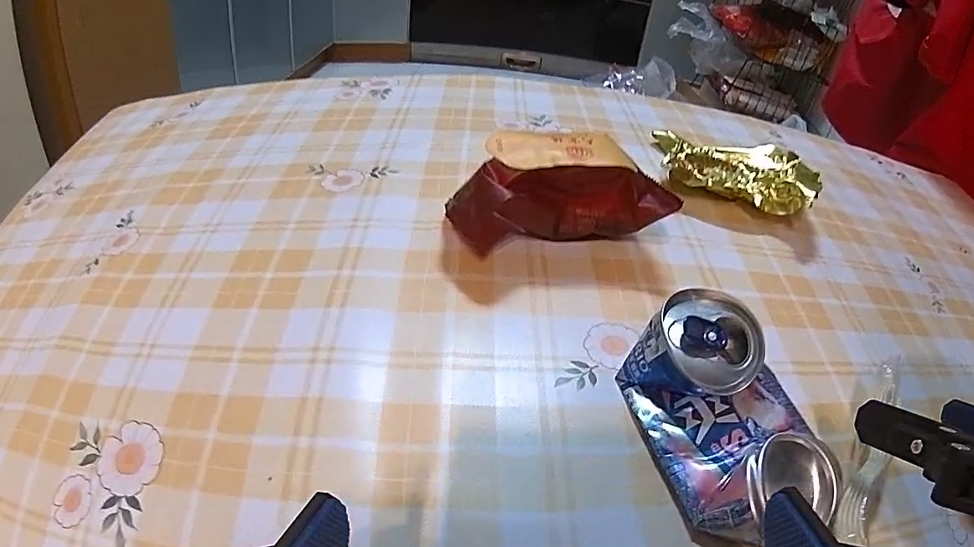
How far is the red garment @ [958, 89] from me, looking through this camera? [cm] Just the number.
48
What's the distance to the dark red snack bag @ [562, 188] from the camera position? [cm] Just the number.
27
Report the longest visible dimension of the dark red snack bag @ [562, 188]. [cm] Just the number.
11
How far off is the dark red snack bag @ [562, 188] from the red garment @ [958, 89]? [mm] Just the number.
646
